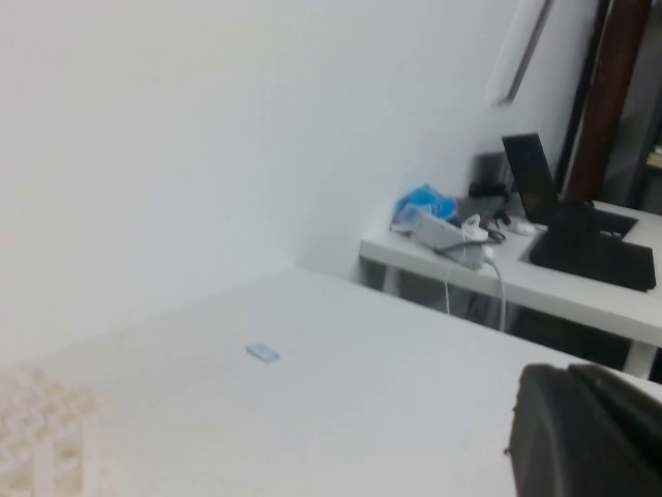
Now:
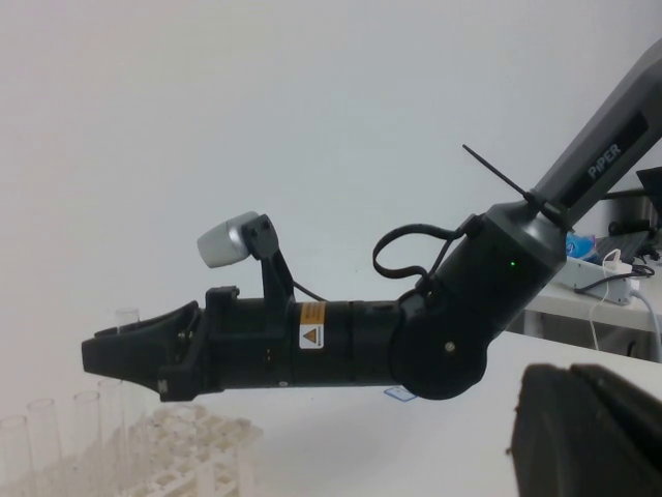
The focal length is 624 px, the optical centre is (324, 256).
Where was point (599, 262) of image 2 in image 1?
[459, 224]
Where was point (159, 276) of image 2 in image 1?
out of view
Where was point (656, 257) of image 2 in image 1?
[507, 222]
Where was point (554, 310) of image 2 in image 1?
[414, 267]
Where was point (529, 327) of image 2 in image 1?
[388, 283]
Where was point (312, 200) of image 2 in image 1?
[188, 137]
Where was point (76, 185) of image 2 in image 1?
out of view
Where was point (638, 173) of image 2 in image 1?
[503, 138]
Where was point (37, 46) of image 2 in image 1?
out of view
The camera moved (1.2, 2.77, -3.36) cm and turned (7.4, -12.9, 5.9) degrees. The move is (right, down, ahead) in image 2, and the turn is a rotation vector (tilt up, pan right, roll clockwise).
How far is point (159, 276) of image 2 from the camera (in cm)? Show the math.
Same point in image 1: out of view, so can't triangulate
Estimated depth ≈ 49.8 cm
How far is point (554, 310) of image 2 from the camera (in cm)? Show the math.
Same point in image 1: (414, 267)
Lens distortion: small
With the camera's turn undone = (414, 267) rotated by (-7.4, 12.9, -5.9) degrees = (572, 334)
Disparity in y = 334 − 310 = 24 px
Pixels from centre = 334 − 256 = 78 px
Depth = (focal length × move down − pixels from centre × move ahead) ÷ disparity = (624 × 2.77 − 78 × (-3.36)) ÷ 24 = (1728.48 − (-262.08)) ÷ 24 = 1990.56 ÷ 24 = 82.9 cm
